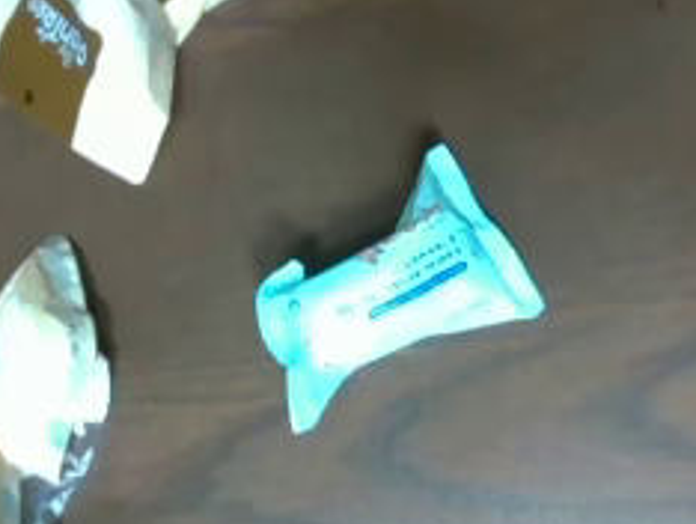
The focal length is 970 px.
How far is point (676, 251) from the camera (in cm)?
43.5
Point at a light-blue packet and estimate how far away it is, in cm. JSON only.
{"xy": [441, 281], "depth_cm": 41.5}
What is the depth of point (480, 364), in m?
0.444
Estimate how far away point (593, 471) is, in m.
0.425
